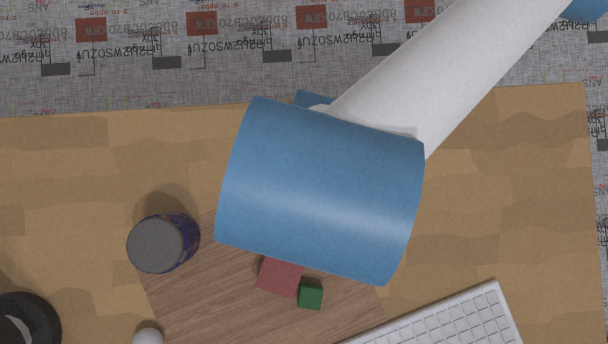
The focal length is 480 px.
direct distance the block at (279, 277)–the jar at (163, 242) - 16.0 centimetres.
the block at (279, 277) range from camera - 64.9 centimetres.
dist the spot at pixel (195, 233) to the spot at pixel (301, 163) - 49.5 centimetres.
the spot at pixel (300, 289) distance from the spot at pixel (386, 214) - 48.9 centimetres.
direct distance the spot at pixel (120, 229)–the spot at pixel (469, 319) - 52.1 centimetres.
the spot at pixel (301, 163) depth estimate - 20.3 centimetres.
